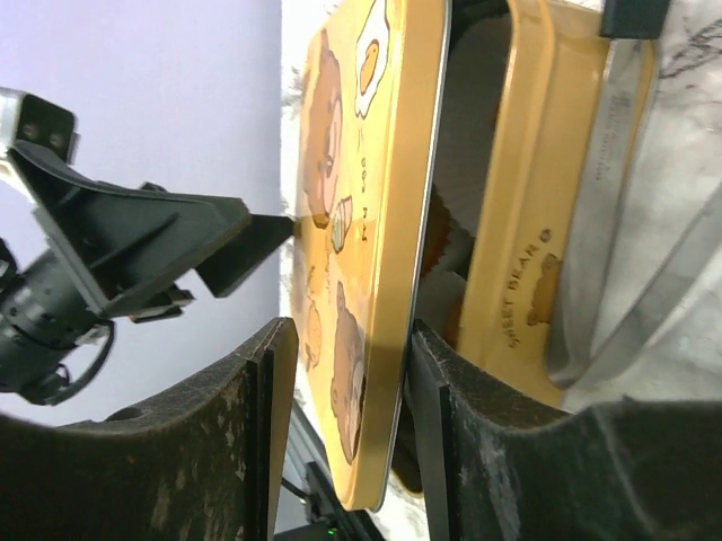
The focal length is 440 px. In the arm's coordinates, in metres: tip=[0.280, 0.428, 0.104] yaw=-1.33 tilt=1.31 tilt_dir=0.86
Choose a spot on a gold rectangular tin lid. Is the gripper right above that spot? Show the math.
Gold rectangular tin lid: pixel (377, 56)
Going straight down, the gripper lands at: (347, 331)
Gap right in the picture ≈ 0.025 m
Gap up in the picture ≈ 0.082 m
Picture right, in the arm's axes = (cos(yaw), sin(yaw)) = (cos(-1.33), sin(-1.33)) = (0.238, -0.971)
Picture up, in the arm's axes = (-sin(yaw), cos(yaw)) = (0.971, 0.238)
Move = gap right × picture right + gap up × picture up = 0.025 × (0.238, -0.971) + 0.082 × (0.971, 0.238) = (0.086, -0.005) m
Target = tip + move = (0.280, 0.428) + (0.086, -0.005) = (0.366, 0.423) m
Length of the move = √(0.086² + (-0.005)²) = 0.086 m
Lined up (within 0.02 m)? 0.086 ≥ 0.02, so no
